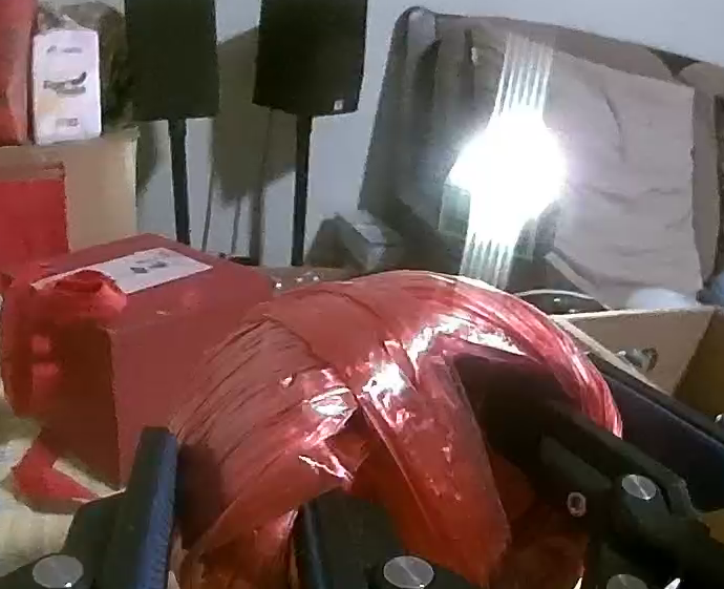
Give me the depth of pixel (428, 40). I'd estimate 48.1 inches.
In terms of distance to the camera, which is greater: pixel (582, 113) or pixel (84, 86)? I think pixel (582, 113).
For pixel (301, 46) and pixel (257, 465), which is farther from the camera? Pixel (301, 46) is further away.
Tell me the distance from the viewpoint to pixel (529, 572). About 4.8 inches from the camera.
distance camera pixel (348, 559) Close to 3.3 inches.
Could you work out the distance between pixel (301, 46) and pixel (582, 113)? Close to 20.7 inches.
